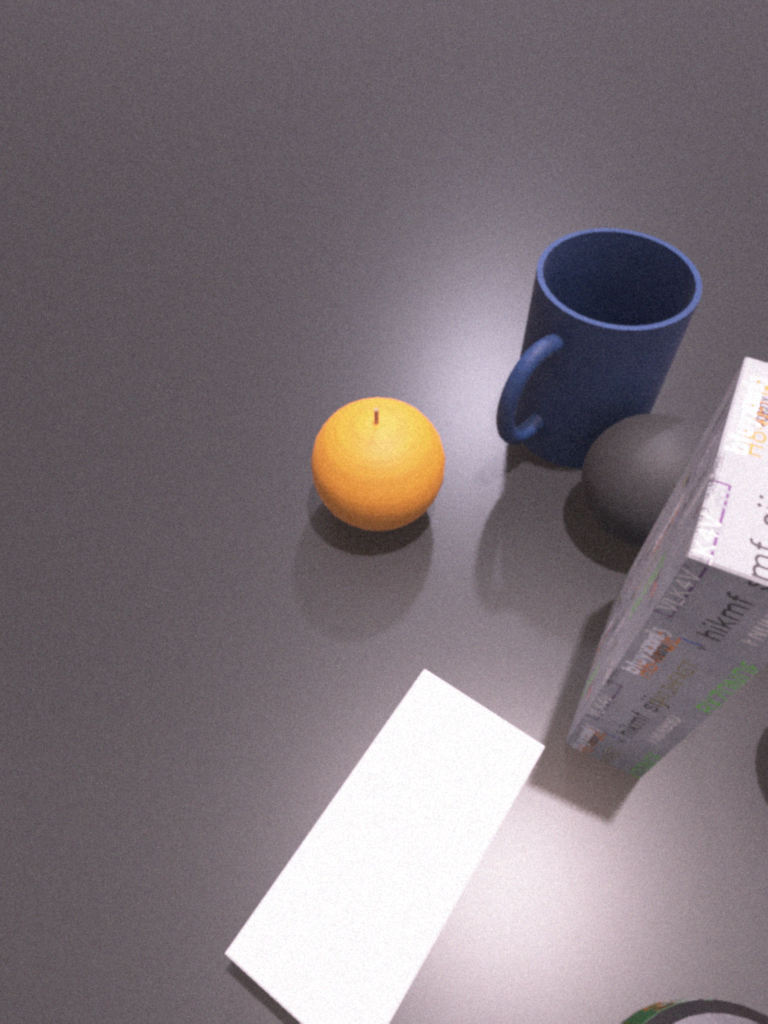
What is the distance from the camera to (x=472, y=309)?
0.511m

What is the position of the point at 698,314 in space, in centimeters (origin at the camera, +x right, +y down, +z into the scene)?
(22.6, -14.2, 50.4)

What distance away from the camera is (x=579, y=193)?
593 mm

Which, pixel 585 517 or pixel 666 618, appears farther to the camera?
pixel 585 517

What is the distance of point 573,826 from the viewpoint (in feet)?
1.021

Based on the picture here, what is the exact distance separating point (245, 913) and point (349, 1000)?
6.4 cm

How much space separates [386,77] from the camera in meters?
0.719

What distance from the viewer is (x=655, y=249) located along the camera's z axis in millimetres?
380

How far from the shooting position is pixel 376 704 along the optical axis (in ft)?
1.129

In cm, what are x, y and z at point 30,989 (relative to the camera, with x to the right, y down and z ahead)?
(-14.1, 19.1, 28.0)

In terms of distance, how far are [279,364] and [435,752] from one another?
289 mm

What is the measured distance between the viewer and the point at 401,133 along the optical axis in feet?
2.147

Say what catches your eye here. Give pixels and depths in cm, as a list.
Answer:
- mug [592, 353]: 35.3 cm
- box [688, 597]: 20.4 cm

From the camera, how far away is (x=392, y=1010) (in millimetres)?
248

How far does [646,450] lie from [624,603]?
0.266 feet

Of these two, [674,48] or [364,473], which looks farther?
[674,48]

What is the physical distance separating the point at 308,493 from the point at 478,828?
0.211 m

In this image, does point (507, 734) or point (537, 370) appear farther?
point (537, 370)
